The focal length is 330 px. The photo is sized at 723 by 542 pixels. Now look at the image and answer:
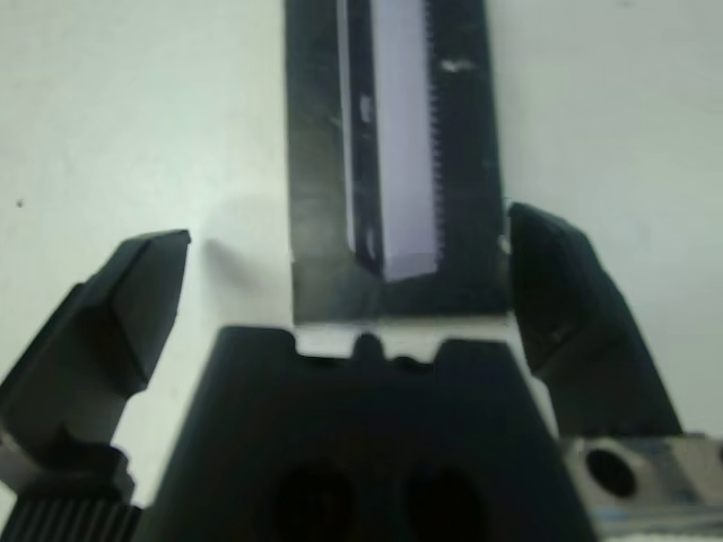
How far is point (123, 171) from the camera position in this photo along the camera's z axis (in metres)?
0.112

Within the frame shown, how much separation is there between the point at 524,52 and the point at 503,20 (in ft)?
0.039

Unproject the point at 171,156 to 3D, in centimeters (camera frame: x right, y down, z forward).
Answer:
(-5.6, -3.9, 11.0)

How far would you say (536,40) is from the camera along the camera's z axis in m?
0.100

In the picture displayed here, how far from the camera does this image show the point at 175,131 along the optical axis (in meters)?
0.110

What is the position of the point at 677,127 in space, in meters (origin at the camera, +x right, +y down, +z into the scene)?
(0.099, -0.043, 0.095)

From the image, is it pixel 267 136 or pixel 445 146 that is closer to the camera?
pixel 445 146

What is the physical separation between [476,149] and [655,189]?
0.059 meters

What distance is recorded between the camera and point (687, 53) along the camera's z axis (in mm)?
95

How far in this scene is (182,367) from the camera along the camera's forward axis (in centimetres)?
10.9

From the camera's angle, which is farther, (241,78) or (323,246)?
(241,78)

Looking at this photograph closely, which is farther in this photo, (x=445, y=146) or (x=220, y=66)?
(x=220, y=66)

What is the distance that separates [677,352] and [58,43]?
0.226 metres

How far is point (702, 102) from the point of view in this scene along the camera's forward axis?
0.310ft

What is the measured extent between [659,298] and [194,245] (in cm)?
14.2

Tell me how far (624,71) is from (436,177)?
0.230 ft

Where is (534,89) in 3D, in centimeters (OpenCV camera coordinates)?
(5.8, -5.5, 10.0)

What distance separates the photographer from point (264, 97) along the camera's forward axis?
0.354ft

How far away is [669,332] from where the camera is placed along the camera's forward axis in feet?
0.313

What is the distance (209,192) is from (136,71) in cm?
4.9

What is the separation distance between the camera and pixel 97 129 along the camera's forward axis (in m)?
0.113
